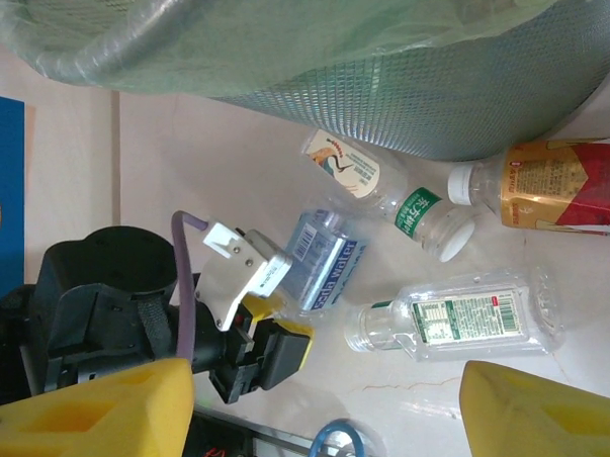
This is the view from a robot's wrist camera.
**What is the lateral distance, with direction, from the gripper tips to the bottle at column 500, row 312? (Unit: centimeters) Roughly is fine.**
right: 11

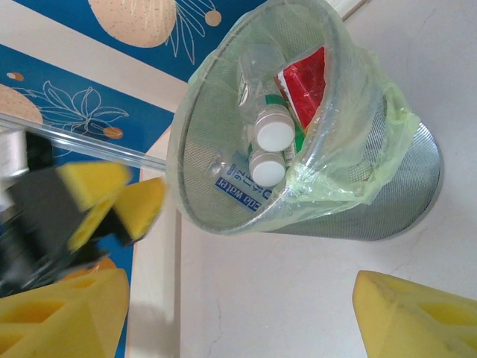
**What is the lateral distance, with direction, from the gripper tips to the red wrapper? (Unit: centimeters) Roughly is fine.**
right: 5

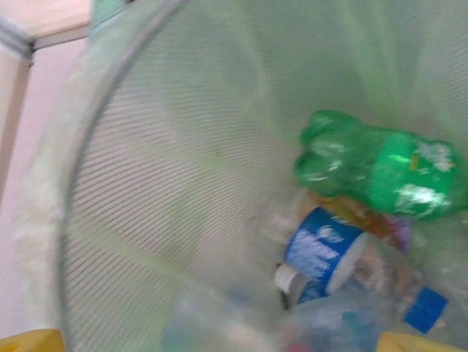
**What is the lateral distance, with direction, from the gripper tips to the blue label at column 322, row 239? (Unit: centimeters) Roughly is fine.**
right: 8

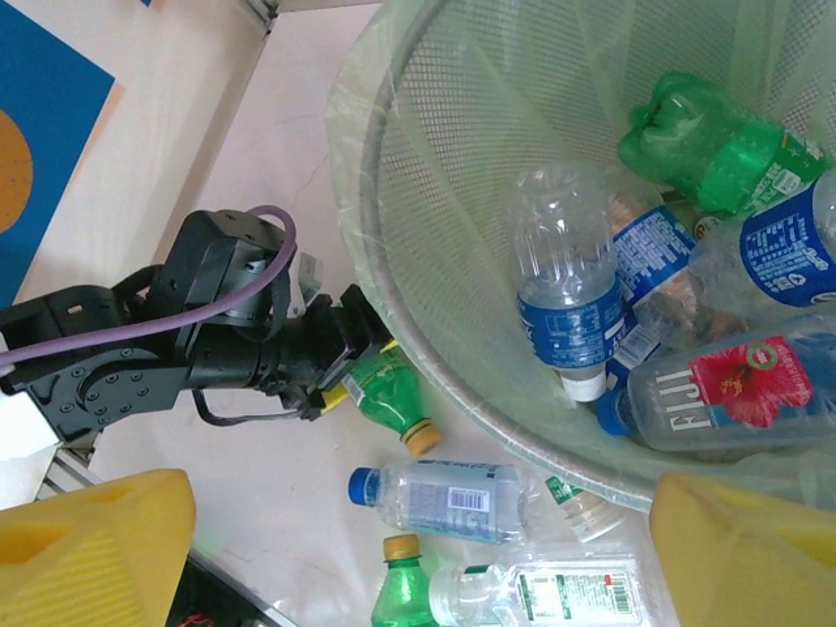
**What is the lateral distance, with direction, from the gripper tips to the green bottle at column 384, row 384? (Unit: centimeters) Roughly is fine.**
left: 3

